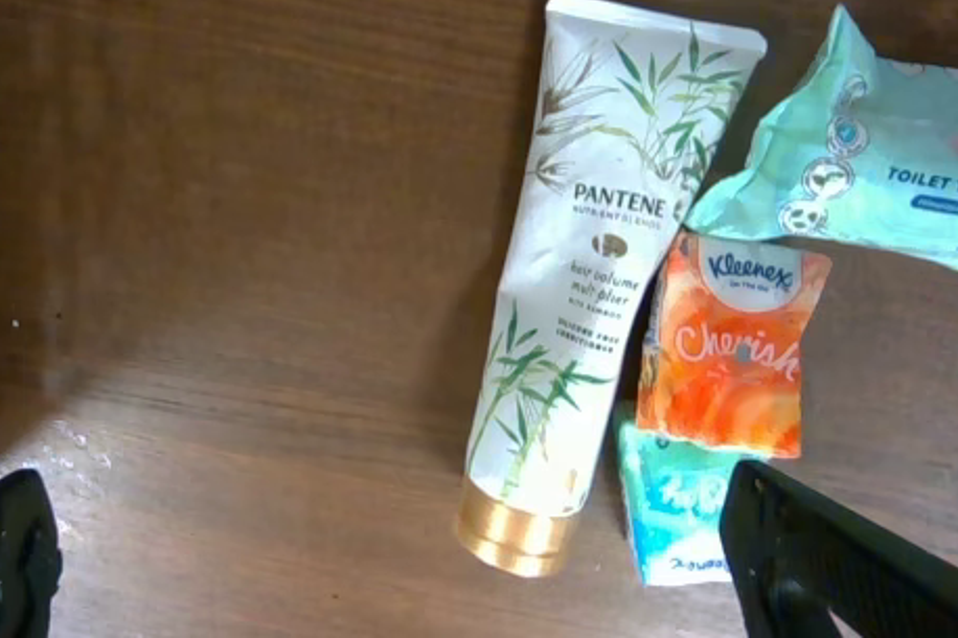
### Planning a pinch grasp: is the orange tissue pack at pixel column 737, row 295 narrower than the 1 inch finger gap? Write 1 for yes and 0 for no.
0

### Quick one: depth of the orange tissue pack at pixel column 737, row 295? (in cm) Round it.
About 24 centimeters

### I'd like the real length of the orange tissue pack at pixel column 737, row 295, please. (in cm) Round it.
About 7 centimeters

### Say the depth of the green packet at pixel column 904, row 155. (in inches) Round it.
About 8 inches

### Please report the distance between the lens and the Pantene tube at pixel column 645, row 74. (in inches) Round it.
About 9 inches

